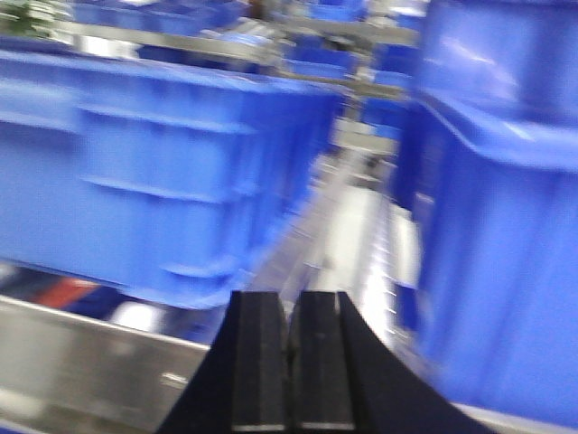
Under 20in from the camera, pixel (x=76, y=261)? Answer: Yes
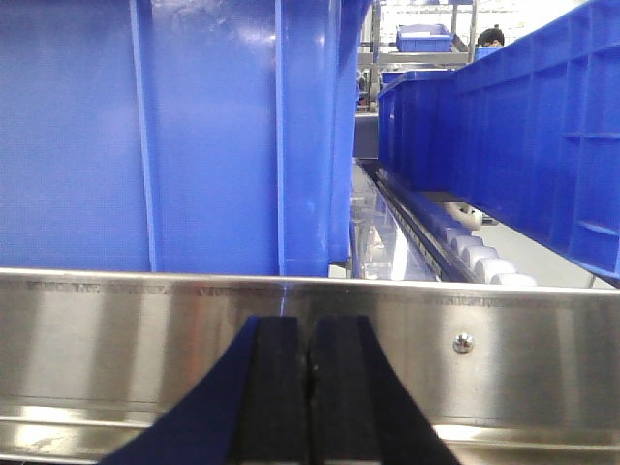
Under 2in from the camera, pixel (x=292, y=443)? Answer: No
